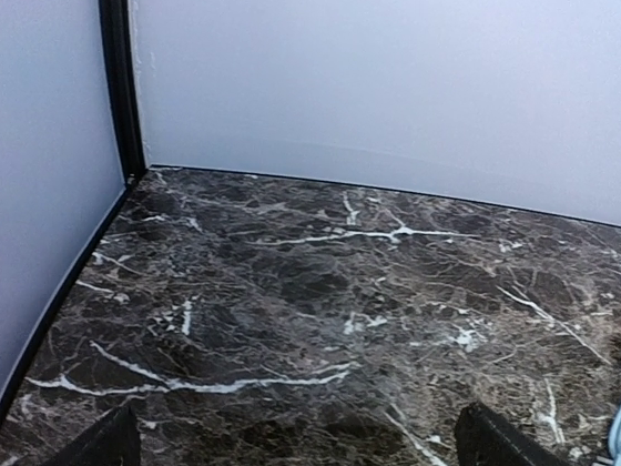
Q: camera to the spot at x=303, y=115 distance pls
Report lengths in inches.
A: ~19.4 inches
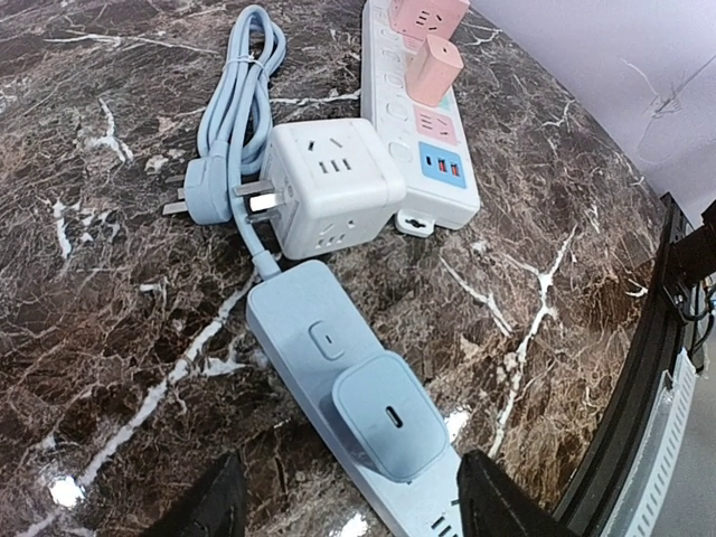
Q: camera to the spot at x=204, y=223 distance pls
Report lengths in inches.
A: ~7.5 inches
